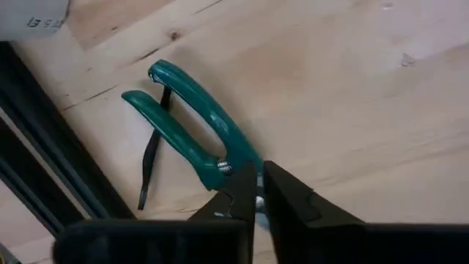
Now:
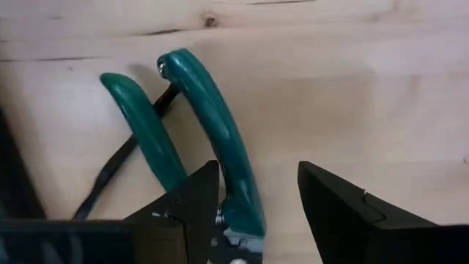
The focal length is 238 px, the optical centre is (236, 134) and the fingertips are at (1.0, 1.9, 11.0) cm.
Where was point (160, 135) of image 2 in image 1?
[173, 124]
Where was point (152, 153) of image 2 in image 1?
[173, 139]
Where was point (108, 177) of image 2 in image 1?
[151, 162]
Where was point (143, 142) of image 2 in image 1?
[164, 133]
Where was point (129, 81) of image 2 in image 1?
[140, 93]
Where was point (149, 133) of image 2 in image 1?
[165, 125]
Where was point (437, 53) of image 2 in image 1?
out of view
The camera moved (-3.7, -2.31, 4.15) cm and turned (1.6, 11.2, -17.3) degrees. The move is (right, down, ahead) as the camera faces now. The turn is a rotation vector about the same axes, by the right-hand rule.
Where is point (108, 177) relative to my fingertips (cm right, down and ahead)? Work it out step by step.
In image 1: (151, 162)
Lens distortion: small
Without the rotation = (151, 162) rotated by (-1.6, -11.2, 17.3) degrees = (88, 135)
Shift in y = 135 − 177 = -42 px
Pixels from centre = 135 − 134 = 1 px
Depth = (focal length × move down − pixels from centre × move ahead) ÷ shift = (238 × (-2.31) − 1 × 4.15) ÷ (-42) = (-549.78 − 4.15) ÷ (-42) = -553.93 ÷ (-42) = 13.2 cm
Right of the camera = (x − centre x) × depth ÷ focal length = (108 − 236) × 13.2 ÷ 238 = -7.1 cm
Down from the camera = (y − centre y) × depth ÷ focal length = (177 − 134) × 13.2 ÷ 238 = 2.4 cm
Offset = (right, down, depth) − fingertips = (-7.1, 2.4, 13.2) − (1.0, 1.9, 11.0) = (-8.1, 0.5, 2.2) cm
Would the fingertips close on that exact spot? no
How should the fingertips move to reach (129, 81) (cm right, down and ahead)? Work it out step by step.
In image 1: (140, 93)
Lens distortion: small
Without the rotation = (140, 93) rotated by (-1.6, -11.2, 17.3) degrees = (100, 59)
Shift in x = 100 − 129 = -29 px
Pixels from centre = 100 − 236 = -136 px
Depth = (focal length × move right − pixels from centre × move ahead) ÷ shift = (238 × (-3.7) − (-136) × 4.15) ÷ (-29) = (-880.6 − (-564.4)) ÷ (-29) = -316.2 ÷ (-29) = 10.9 cm
Right of the camera = (x − centre x) × depth ÷ focal length = (129 − 236) × 10.9 ÷ 238 = -4.9 cm
Down from the camera = (y − centre y) × depth ÷ focal length = (81 − 134) × 10.9 ÷ 238 = -2.4 cm
Offset = (right, down, depth) − fingertips = (-4.9, -2.4, 10.9) − (1.0, 1.9, 11.0) = (-5.9, -4.3, -0.1) cm
Would the fingertips close on that exact spot? no
